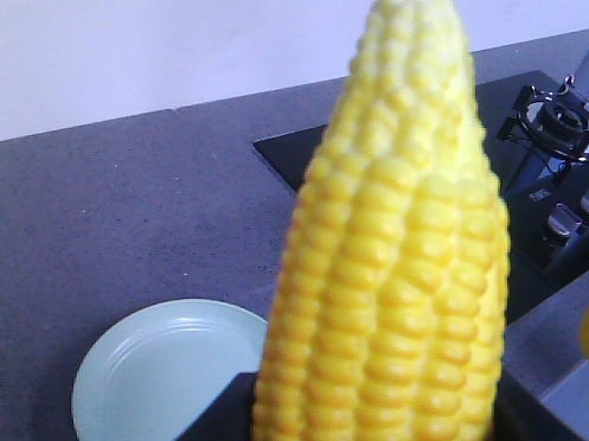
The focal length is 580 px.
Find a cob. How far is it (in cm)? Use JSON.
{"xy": [381, 368], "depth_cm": 8.7}
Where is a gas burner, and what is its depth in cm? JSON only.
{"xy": [573, 129], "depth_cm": 101.9}
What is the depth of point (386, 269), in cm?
8.7
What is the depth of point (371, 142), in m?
0.090
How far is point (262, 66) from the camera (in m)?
0.862
